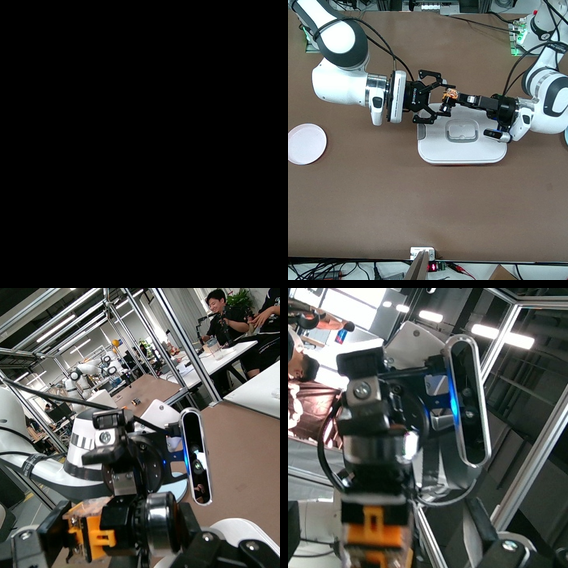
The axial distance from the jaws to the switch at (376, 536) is 5.7 cm.
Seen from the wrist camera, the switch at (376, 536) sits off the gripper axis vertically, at 4.9 cm down.
